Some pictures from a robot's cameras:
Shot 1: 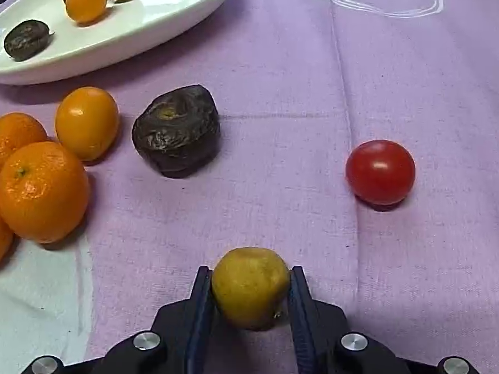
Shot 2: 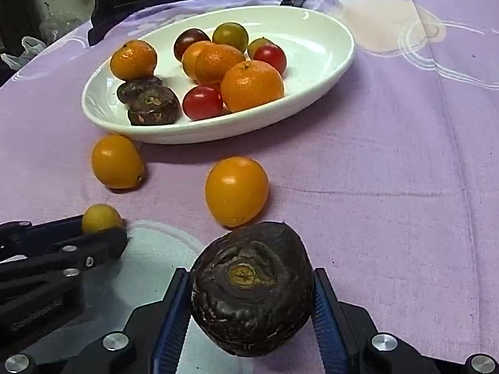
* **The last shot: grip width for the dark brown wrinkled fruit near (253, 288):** 43mm
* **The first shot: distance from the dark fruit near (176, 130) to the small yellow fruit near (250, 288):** 80mm
